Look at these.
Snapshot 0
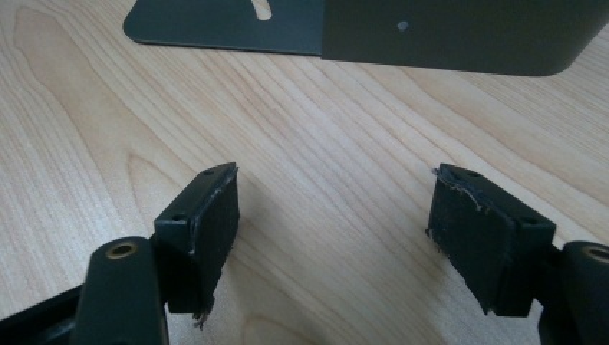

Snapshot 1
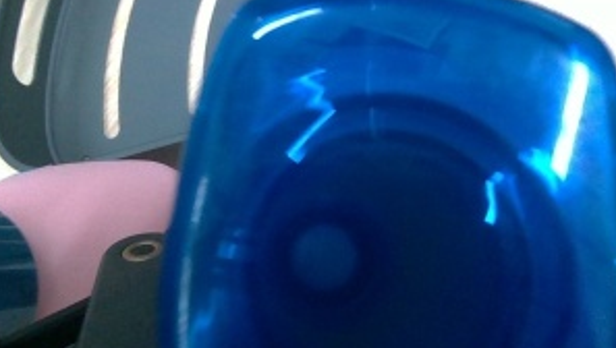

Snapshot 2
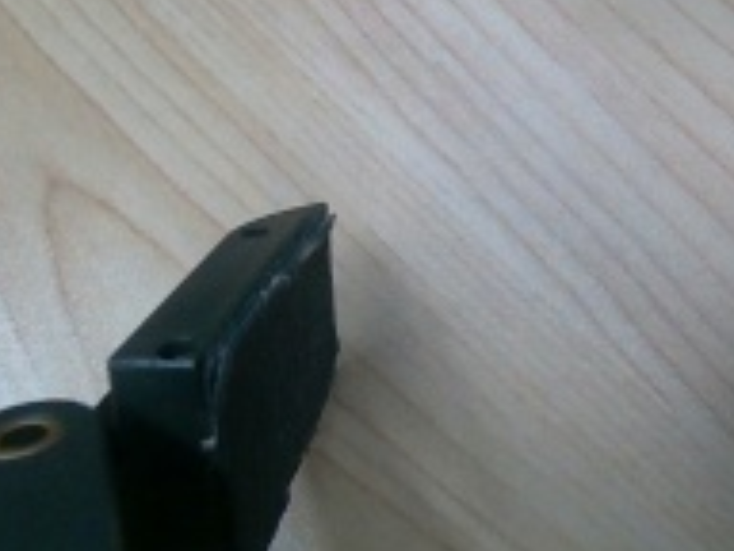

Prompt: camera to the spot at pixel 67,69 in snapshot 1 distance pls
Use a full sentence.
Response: The spot at pixel 67,69 in snapshot 1 lies at roughly 212 mm from the camera.

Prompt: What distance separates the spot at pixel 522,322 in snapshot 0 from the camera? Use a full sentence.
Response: The depth of the spot at pixel 522,322 in snapshot 0 is 85 mm.

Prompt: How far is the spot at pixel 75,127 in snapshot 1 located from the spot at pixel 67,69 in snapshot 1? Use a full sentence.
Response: In the real scene, the spot at pixel 75,127 in snapshot 1 and the spot at pixel 67,69 in snapshot 1 are separated by 29 mm, point to point.

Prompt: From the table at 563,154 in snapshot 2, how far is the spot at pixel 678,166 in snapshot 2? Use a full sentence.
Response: Taking depth into account, the table at 563,154 in snapshot 2 and the spot at pixel 678,166 in snapshot 2 are 17 mm apart.

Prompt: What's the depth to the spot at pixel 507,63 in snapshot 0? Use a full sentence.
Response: The camera is separated from the spot at pixel 507,63 in snapshot 0 by 136 mm.

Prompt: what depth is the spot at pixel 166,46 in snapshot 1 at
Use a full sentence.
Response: The picture puts the spot at pixel 166,46 in snapshot 1 at a depth of 212 mm.

